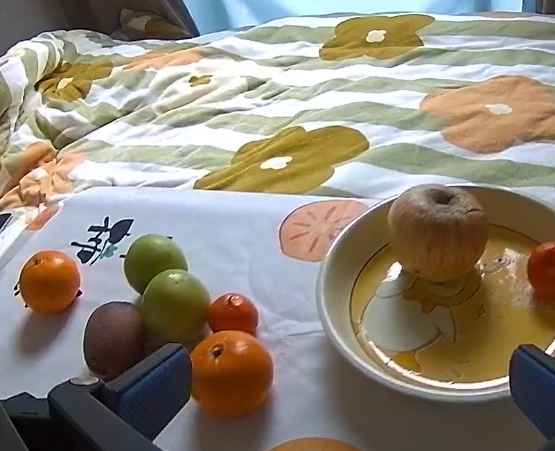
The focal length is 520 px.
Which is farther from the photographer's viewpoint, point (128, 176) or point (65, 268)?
point (128, 176)

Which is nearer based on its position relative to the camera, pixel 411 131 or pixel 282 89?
pixel 411 131

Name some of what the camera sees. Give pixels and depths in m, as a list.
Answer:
- wrinkled tan apple [438, 233]: 0.325 m
- small tangerine [553, 268]: 0.311 m
- bowl [340, 315]: 0.346 m

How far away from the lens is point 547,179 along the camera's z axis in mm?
698

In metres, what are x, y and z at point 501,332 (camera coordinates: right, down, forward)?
(0.147, 0.072, 0.316)

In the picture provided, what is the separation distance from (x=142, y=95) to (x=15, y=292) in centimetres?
85.4

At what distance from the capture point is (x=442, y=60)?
1050 mm

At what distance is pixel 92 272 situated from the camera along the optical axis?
484mm

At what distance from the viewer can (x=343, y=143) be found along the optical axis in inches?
34.47

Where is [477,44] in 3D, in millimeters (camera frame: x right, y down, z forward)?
(446, -416, 1063)

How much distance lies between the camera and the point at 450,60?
40.95 inches

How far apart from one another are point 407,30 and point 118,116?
29.42 inches

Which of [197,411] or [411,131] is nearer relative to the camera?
[197,411]

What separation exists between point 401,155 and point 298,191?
0.590 ft

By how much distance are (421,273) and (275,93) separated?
0.86 metres

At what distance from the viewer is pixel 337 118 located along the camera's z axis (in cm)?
94.5

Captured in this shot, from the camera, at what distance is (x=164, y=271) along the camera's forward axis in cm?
38.1

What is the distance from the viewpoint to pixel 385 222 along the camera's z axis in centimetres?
40.2
